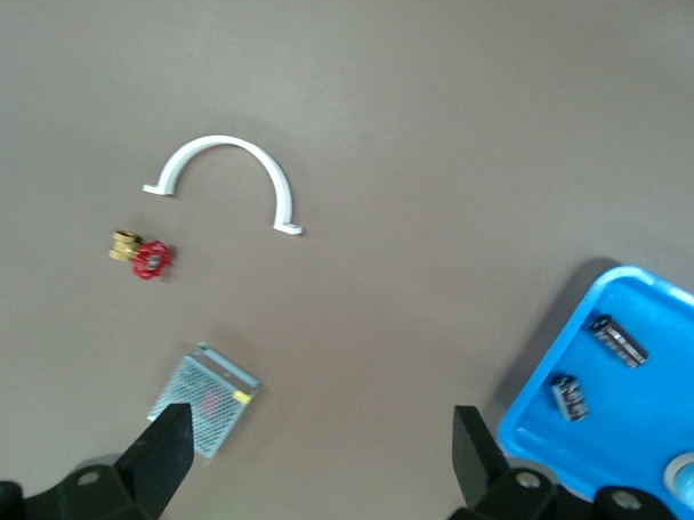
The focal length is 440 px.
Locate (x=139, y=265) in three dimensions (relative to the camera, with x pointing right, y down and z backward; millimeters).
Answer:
(-253, 6, -541)

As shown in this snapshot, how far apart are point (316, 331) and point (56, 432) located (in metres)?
0.43

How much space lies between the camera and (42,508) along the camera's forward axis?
0.332 feet

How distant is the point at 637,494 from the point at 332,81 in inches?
19.77

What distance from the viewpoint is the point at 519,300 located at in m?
0.53

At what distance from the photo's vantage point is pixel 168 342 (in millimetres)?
602

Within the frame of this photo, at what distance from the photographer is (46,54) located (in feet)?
1.84

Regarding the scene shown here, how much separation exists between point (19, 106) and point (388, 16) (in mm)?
486

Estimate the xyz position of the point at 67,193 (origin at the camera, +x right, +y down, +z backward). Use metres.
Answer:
(-0.371, -0.089, -0.588)

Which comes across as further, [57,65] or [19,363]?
[19,363]

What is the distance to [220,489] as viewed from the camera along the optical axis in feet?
2.06

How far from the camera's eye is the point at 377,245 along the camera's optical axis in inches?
21.27

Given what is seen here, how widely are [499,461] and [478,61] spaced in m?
0.48

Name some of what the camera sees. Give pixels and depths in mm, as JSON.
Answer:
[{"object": "small red valve", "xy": [140, 256], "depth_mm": 541}]

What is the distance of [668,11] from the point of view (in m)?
0.46

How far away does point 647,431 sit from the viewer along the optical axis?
20.71 inches

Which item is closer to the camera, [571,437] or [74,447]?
[571,437]

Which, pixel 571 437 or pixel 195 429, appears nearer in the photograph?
pixel 571 437
